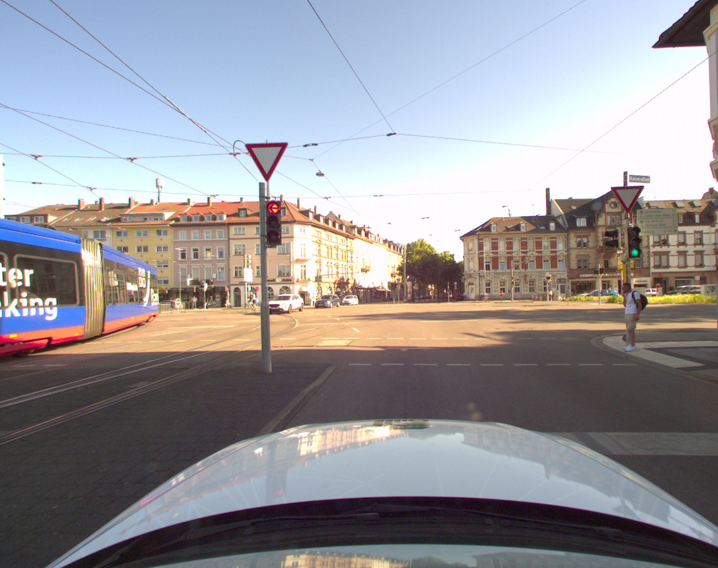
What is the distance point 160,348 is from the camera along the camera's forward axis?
33.4 ft

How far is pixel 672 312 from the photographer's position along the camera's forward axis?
1773 cm

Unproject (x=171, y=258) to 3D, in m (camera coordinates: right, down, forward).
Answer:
(-32.03, -4.25, 62.70)

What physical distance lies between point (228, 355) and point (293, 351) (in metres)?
1.48

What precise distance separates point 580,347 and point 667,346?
199cm

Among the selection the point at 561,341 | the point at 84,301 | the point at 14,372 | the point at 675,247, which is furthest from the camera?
the point at 675,247

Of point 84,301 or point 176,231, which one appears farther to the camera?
point 176,231

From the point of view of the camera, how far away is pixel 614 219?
52.2 metres

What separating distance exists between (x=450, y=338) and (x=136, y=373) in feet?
26.1

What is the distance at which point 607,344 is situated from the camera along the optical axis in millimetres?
8585

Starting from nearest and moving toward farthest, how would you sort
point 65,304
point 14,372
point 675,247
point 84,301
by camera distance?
point 14,372
point 65,304
point 84,301
point 675,247

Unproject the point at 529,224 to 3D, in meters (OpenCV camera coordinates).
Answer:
(30.22, -10.38, 56.77)

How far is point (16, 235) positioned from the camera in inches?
354

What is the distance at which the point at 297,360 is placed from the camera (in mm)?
7466

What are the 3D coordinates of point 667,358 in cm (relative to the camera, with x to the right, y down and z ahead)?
(666, 158, 655)

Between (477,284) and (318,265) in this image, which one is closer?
(477,284)

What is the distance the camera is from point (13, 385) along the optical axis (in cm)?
616

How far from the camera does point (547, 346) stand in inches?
336

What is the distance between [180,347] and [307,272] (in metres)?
50.8

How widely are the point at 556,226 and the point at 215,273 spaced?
194 feet

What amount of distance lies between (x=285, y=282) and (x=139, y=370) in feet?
175

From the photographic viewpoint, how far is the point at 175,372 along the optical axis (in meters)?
6.82

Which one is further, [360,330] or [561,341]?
[360,330]
